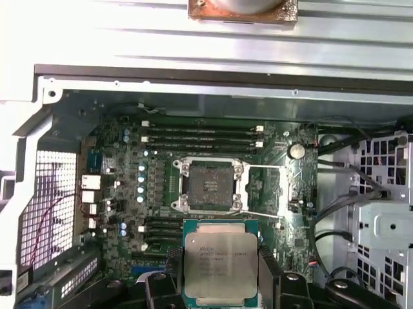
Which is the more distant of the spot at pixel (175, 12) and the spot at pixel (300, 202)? the spot at pixel (300, 202)
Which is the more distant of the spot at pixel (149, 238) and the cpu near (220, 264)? the spot at pixel (149, 238)
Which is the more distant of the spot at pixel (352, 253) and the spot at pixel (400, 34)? the spot at pixel (352, 253)
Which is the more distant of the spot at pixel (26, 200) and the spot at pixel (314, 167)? the spot at pixel (314, 167)
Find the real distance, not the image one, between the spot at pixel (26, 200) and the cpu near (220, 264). 16.3 centimetres
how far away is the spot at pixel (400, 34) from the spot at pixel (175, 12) 17.4 centimetres
